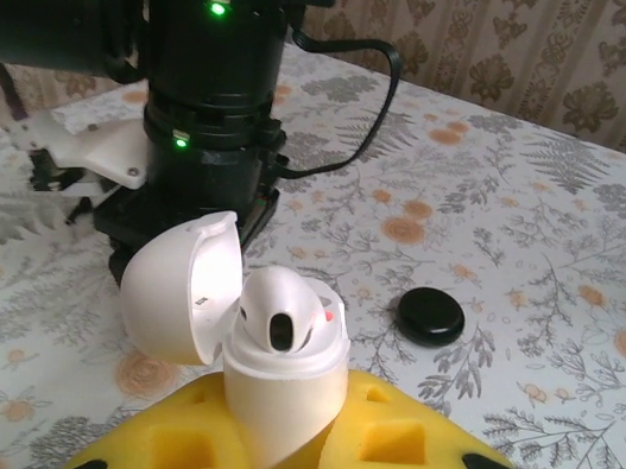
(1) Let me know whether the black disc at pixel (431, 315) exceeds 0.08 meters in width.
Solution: No
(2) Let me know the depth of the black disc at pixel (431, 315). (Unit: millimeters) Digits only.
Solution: 331
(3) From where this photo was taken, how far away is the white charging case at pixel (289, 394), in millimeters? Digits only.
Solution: 66
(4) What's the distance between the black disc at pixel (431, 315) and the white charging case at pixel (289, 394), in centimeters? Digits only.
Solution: 28.9
